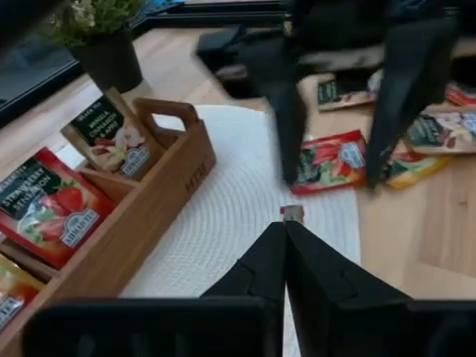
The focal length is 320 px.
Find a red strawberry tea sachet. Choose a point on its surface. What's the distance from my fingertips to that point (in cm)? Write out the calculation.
Where the fingertips would meet: pixel (287, 238), depth ≈ 11.0 cm
Red strawberry tea sachet: pixel (44, 206), depth ≈ 22.8 cm
Forward = object depth - fingertip depth = 22.8 - 11.0 = 11.8 cm
Right of the fingertips ≈ -16.3 cm
Down from the fingertips ≈ -0.1 cm
Straight-line distance = sqrt(forward^2 + right^2 + down^2) = sqrt(11.8^2 + (-16.3)^2 + (-0.1)^2) = 20.1 cm
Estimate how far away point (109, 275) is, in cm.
22.0
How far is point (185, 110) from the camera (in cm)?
26.6
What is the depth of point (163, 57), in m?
0.548
